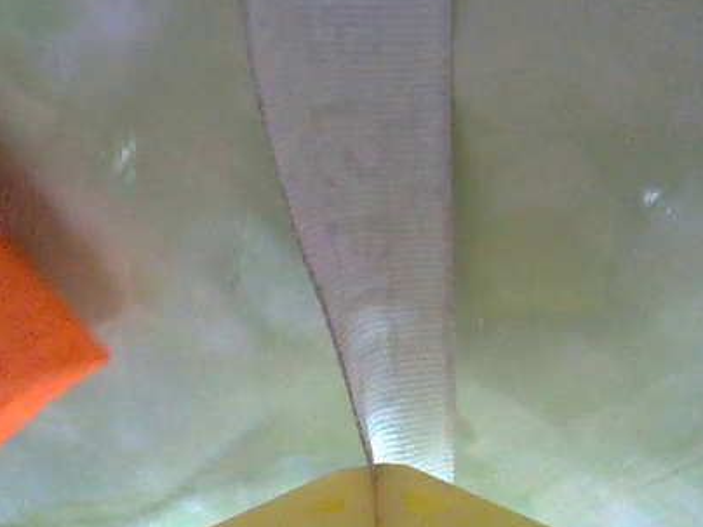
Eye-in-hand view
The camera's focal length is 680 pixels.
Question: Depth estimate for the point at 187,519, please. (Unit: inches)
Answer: 6.3 in

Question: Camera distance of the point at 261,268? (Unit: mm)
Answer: 109 mm

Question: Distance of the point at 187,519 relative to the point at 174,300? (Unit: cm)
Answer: 6.8 cm

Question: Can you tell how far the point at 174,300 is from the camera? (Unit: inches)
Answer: 4.7 in

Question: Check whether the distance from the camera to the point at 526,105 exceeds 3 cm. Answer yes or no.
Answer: yes

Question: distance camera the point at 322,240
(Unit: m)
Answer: 0.099 m

